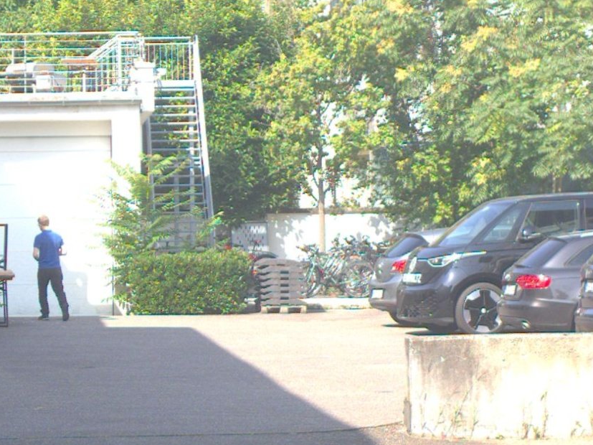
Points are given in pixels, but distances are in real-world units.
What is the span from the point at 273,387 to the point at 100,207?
2261 centimetres

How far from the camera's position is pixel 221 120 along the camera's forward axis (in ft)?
171

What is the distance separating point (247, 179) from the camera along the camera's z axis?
182 ft

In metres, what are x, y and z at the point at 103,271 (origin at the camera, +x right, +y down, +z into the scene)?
(-3.57, 0.90, 45.43)

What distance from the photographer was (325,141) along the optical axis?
168ft

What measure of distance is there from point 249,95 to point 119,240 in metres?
11.3

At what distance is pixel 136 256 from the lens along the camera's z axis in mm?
45190

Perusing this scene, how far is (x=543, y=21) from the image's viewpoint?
172 feet

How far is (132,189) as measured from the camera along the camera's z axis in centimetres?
4533

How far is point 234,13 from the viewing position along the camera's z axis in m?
56.3

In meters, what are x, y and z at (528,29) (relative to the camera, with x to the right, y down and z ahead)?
(4.82, -3.99, 51.88)

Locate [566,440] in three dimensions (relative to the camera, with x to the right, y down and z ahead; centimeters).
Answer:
(175, 141, 1608)

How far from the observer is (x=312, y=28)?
2259 inches

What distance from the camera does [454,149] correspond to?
52080 mm

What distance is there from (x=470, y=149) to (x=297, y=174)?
5422mm

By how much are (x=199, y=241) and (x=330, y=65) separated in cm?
453

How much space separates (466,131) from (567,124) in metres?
2.59

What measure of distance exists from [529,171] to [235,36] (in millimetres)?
8674
